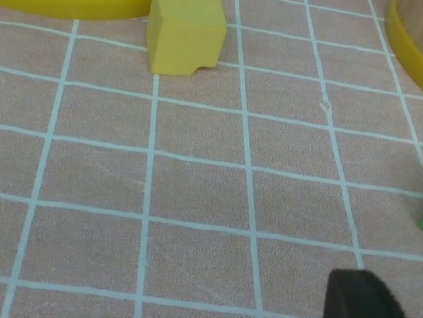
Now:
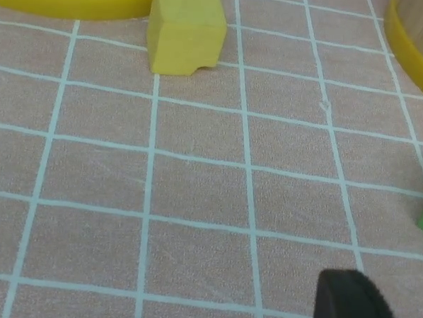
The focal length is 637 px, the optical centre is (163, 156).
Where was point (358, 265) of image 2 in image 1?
[359, 267]
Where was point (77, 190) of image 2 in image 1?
[76, 191]
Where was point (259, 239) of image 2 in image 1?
[260, 240]
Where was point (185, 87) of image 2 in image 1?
[185, 87]
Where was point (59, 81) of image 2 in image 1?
[57, 82]
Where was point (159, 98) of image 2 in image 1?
[159, 99]
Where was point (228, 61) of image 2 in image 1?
[228, 61]
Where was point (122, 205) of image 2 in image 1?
[121, 206]
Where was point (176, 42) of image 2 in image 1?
[176, 42]
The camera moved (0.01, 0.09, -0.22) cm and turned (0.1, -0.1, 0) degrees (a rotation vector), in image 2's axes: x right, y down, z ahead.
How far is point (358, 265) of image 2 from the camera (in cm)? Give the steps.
Match in image 1: (359, 267)
Lens distortion: small
Corrected for the turn = (359, 267) rotated by (-0.1, 0.1, 0) degrees = (360, 268)
Shift in y = 268 − 265 = 3 px, too small to triangulate
Depth ≈ 29.5 cm
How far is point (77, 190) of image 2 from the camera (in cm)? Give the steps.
Match in image 1: (76, 191)
Lens distortion: small
Corrected for the turn = (76, 191) rotated by (-0.1, 0.1, 0) degrees = (77, 192)
Shift in y = 192 − 190 = 2 px, too small to triangulate
Depth ≈ 29.5 cm
